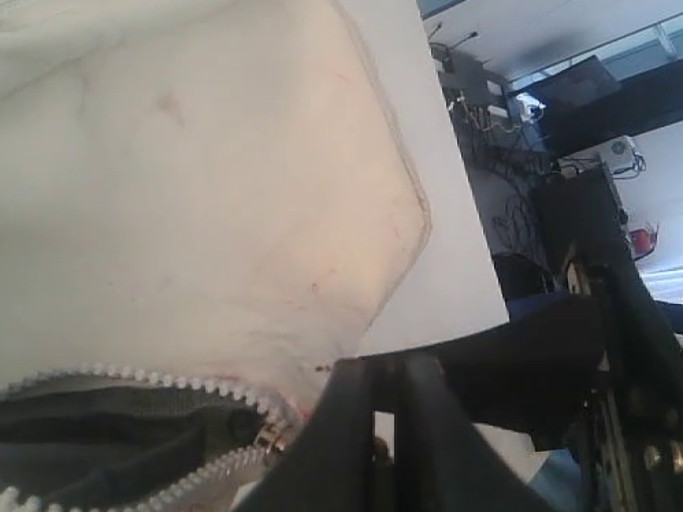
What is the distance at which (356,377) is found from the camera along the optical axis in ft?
0.346

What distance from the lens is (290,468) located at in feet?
0.269

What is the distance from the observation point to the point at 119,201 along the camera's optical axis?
31.3 cm

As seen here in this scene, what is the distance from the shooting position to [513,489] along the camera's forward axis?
3.04 inches

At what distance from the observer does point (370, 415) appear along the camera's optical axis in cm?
9.5

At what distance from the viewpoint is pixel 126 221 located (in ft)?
1.029

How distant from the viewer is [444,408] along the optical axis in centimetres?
9.6

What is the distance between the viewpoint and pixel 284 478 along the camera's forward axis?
8.0cm

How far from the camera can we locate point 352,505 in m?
0.074

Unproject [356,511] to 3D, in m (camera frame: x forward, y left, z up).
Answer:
(0.073, -0.002, -0.027)
